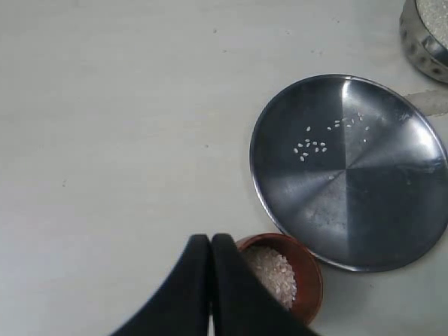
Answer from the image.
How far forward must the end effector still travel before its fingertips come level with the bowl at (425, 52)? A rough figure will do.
30 centimeters
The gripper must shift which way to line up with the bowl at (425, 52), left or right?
right
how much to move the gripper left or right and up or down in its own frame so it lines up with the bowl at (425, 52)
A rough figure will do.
22 centimeters right, 4 centimeters up
